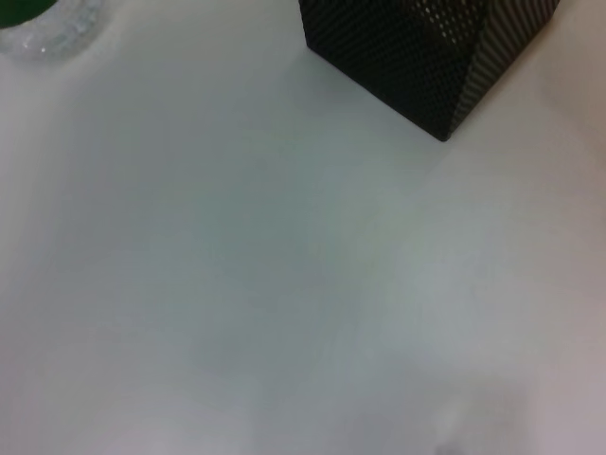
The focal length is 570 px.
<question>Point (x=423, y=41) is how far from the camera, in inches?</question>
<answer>6.8 inches</answer>
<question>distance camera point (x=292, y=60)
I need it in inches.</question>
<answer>9.2 inches</answer>
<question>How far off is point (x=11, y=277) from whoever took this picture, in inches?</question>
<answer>8.7 inches</answer>
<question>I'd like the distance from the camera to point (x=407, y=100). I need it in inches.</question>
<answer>8.2 inches</answer>
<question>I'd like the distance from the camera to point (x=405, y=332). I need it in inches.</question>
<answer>7.8 inches</answer>
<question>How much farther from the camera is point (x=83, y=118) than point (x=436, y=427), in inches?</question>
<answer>1.9 inches</answer>
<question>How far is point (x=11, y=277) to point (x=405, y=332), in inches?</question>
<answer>5.9 inches</answer>
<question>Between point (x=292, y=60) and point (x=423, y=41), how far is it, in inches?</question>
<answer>3.0 inches</answer>
